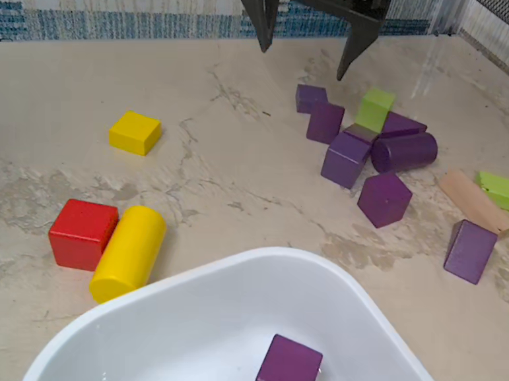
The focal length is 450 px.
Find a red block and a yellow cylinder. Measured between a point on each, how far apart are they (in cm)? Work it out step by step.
Red block: at (85, 223), depth ≈ 27.2 cm
Yellow cylinder: at (129, 256), depth ≈ 26.5 cm
Difference across the image ≈ 3.5 cm
Depth difference = 27.2 − 26.5 = 0.7 cm
Total distance = √(difference across the image² + depth difference²) = √(3.5² + 0.7²) = 3.6 cm
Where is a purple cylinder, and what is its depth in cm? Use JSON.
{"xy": [407, 151], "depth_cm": 41.1}
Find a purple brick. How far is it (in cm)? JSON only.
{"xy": [292, 363], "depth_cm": 24.0}
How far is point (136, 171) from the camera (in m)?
0.353
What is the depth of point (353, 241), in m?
0.356
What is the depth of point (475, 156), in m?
0.479
